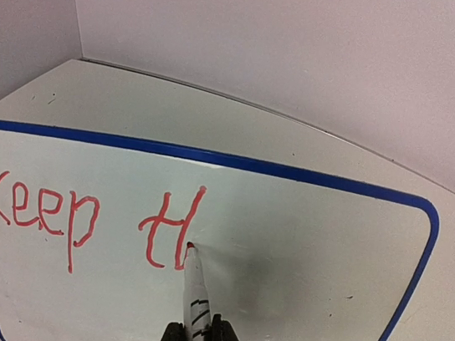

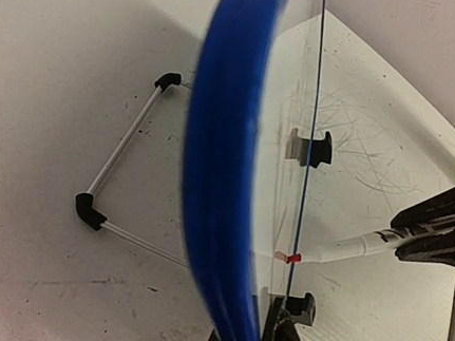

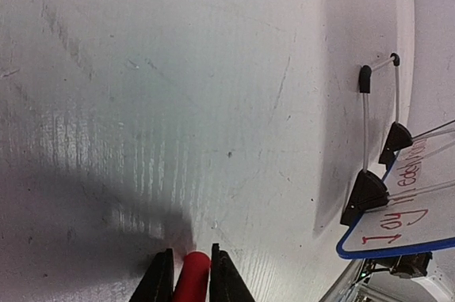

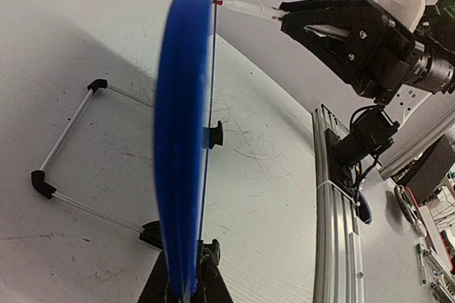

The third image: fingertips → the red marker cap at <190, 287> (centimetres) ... 1.4
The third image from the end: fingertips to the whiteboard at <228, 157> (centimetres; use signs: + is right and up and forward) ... -0.4, 6.5, -2.1
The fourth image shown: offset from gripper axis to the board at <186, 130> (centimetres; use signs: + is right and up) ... 0.0, 6.7
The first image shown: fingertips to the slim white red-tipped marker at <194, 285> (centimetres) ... 2.3
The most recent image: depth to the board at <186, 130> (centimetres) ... 4.3
